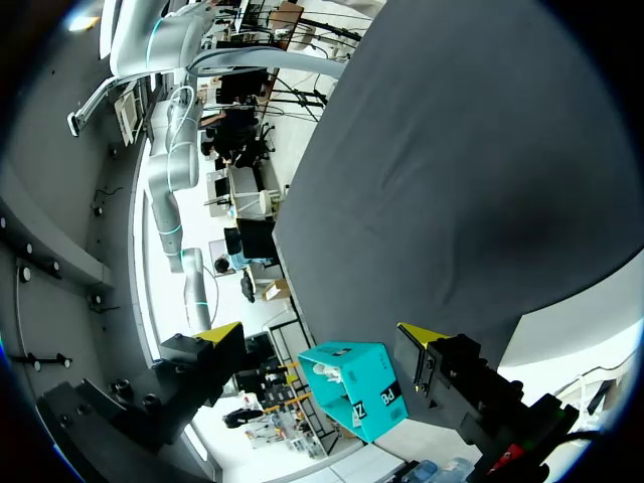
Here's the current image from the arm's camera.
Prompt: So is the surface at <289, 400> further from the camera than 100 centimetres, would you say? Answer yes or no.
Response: yes

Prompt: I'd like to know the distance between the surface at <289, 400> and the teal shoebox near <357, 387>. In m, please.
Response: approx 2.561 metres

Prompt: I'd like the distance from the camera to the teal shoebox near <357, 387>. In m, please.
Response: I'd estimate 0.459 metres.

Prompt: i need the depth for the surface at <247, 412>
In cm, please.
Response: I'd say 185.6 centimetres.

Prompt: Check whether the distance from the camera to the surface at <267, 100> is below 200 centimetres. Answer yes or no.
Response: yes

